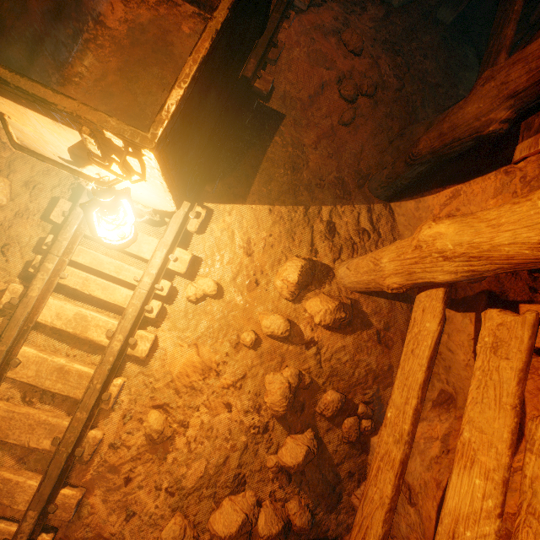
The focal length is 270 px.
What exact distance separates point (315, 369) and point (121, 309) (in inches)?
74.1

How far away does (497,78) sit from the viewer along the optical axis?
169cm

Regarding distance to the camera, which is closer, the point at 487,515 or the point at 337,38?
the point at 487,515

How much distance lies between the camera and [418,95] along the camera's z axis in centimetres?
327

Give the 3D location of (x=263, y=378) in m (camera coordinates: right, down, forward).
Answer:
(-0.06, 1.01, 2.51)

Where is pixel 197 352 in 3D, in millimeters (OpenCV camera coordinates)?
(-662, 746, 2449)

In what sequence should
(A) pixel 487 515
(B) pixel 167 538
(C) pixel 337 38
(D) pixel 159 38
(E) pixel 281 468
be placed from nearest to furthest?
1. (A) pixel 487 515
2. (D) pixel 159 38
3. (B) pixel 167 538
4. (E) pixel 281 468
5. (C) pixel 337 38

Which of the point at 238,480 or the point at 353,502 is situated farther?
the point at 353,502

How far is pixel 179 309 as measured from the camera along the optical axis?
250 cm

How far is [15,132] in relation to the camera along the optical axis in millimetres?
1476

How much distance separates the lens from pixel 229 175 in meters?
2.58

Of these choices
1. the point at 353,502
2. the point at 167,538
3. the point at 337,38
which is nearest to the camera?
the point at 167,538

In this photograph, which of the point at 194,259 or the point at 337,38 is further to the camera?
the point at 337,38

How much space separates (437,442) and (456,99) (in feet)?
12.7

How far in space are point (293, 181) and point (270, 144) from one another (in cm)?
43

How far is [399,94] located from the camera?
10.5 feet

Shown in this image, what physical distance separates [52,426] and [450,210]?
3785mm

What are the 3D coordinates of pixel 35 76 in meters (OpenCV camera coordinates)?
(-1.31, -1.08, 1.51)

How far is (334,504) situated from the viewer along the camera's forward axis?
2.53 m

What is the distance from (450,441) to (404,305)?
1.16 m

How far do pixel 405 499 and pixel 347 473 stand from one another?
560mm

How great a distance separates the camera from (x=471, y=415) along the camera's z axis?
4.35 ft

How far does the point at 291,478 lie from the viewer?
8.11 feet
